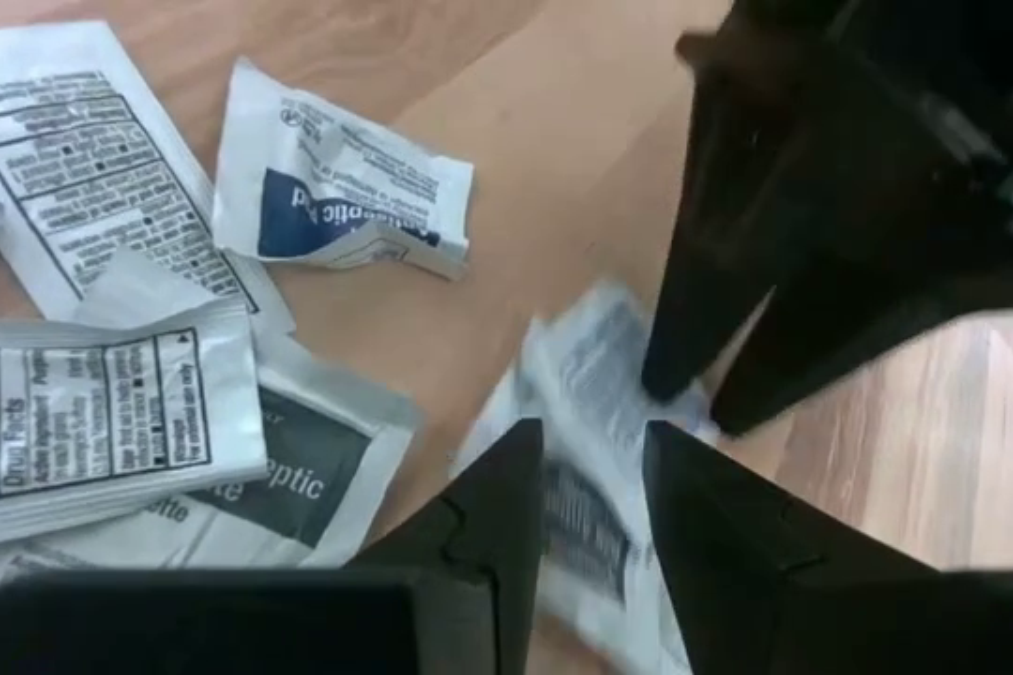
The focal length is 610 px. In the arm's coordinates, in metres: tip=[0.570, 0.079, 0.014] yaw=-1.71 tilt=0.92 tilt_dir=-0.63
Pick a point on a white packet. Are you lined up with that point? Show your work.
White packet: at (338, 197)
Going straight down, the gripper lands at: (549, 459)
Gap right in the image ≈ -0.048 m
Gap up in the image ≈ 0.041 m
Image right, in the arm's axes = (cos(yaw), sin(yaw)) = (cos(-1.71), sin(-1.71)) = (-0.139, -0.990)
Image up, in the arm's axes = (-sin(yaw), cos(yaw)) = (0.990, -0.139)
Move = gap right × image right + gap up × image up = -0.048 × (-0.139, -0.990) + 0.041 × (0.990, -0.139) = (0.047, 0.042) m
Goal = tip + move = (0.570, 0.079) + (0.047, 0.042) = (0.617, 0.121) m
Distance to move = √(0.047² + 0.042²) = 0.063 m
Lined up (within 0.02 m)? 0.063 ≥ 0.02, so no
